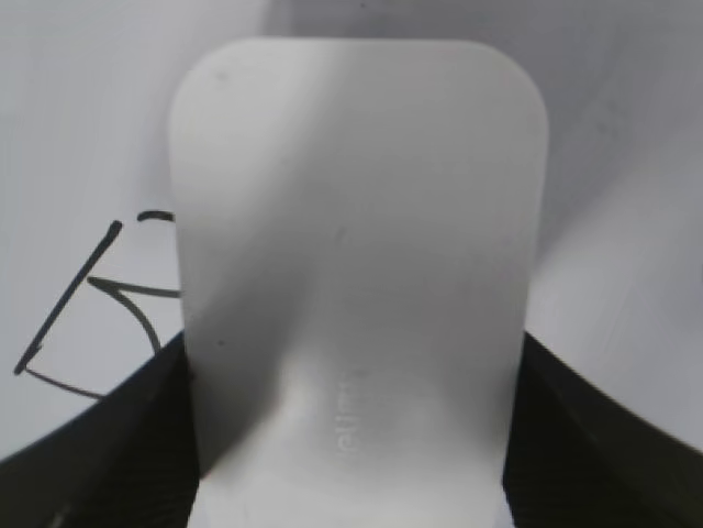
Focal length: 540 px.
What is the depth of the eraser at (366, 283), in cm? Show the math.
Actual size ≈ 6.3 cm
Opposite edges: (180, 283), (528, 283)
Size in the image = 528 − 180 = 348 px
Depth = focal length × actual size / size in the image = 540 × 6.3 / 348 = 9.8 cm
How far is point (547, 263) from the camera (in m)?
0.152
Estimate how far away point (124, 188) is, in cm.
15.3
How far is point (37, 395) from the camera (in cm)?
17.7
